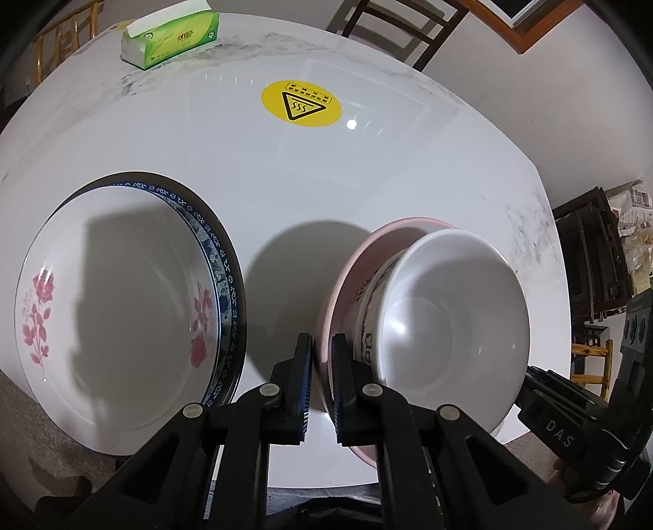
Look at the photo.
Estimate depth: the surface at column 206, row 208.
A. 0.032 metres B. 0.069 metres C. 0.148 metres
C
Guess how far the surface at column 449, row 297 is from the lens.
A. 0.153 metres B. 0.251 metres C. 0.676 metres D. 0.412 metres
A
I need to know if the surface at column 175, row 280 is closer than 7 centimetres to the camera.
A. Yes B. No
B
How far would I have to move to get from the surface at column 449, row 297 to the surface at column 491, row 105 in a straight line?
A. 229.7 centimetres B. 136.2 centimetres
B
